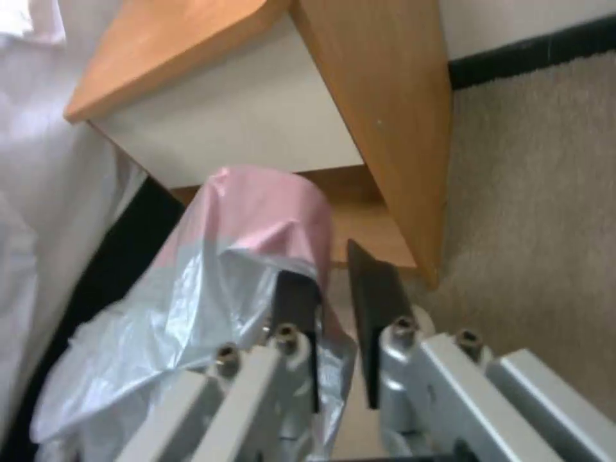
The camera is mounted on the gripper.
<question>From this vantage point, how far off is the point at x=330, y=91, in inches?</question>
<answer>10.1</answer>
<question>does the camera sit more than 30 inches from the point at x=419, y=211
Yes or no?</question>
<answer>No</answer>
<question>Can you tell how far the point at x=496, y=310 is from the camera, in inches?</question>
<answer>17.9</answer>
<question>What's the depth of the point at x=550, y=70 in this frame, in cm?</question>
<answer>53.0</answer>
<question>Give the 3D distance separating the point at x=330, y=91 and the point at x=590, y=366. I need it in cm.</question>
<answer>41.2</answer>
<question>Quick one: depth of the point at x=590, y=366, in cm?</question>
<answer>38.0</answer>
